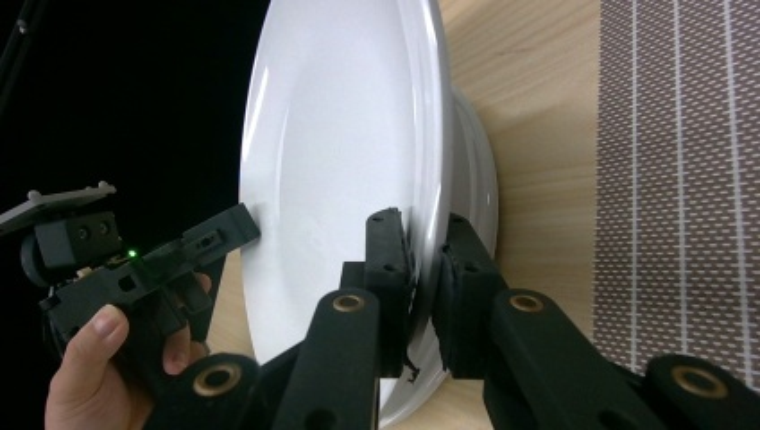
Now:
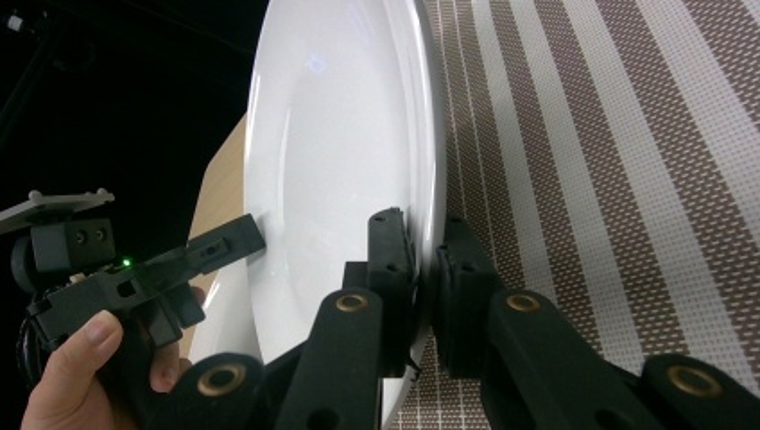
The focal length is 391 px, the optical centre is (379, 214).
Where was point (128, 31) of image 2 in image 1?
out of view
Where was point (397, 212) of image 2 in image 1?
moved
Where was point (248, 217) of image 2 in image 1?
moved
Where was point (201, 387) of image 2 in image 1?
on the gripper
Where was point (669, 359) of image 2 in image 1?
on the gripper
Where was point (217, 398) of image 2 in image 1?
on the gripper
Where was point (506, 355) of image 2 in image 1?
on the gripper
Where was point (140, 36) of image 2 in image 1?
out of view
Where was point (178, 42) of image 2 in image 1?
out of view
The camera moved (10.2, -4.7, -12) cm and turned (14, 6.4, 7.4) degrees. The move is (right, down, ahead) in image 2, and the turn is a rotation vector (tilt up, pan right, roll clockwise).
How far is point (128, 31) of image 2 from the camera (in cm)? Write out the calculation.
Same point in image 1: out of view, so can't triangulate
Depth by eye ≈ 148.2 cm
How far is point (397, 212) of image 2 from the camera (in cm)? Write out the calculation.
Same point in image 1: it moved, so can't triangulate
Depth by eye ≈ 10.3 cm
